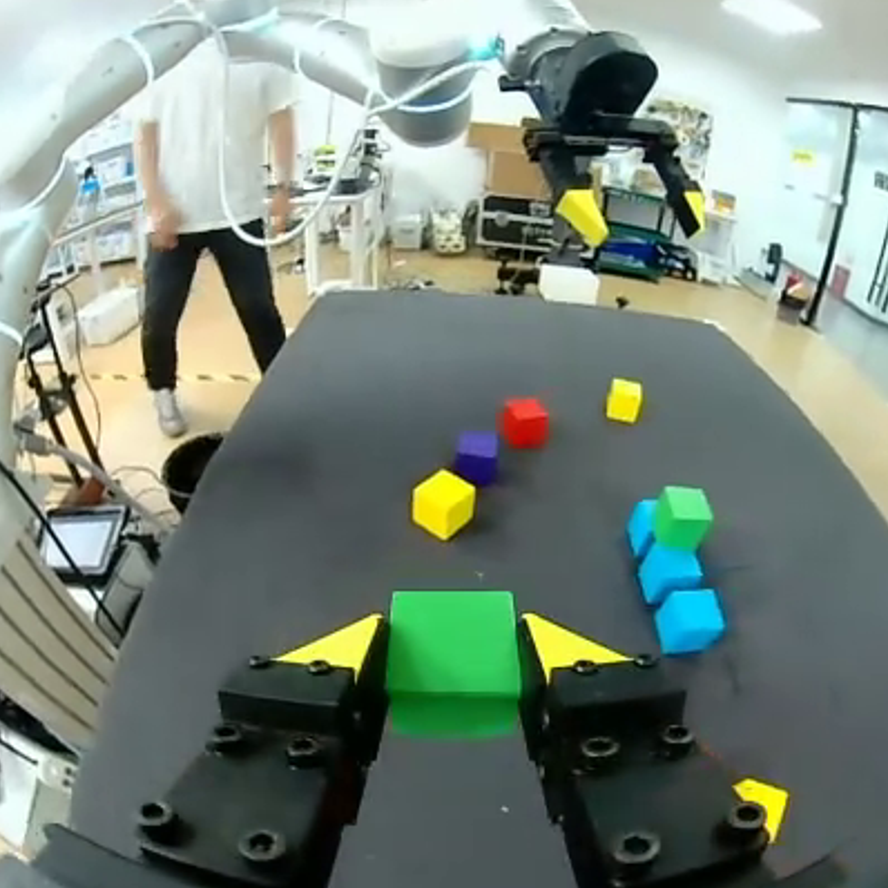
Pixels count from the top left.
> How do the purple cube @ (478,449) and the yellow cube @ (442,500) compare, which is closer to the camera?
the yellow cube
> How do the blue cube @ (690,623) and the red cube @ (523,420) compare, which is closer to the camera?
the blue cube
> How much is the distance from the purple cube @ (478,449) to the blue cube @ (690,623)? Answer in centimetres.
approximately 19.6cm
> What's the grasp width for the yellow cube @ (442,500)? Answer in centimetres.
approximately 4.3cm
